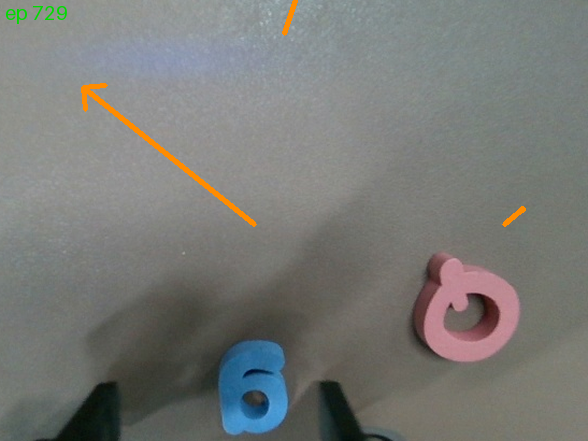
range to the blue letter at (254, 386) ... 143 millimeters
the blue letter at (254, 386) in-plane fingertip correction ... Right by 13 millimeters; up by 13 millimeters
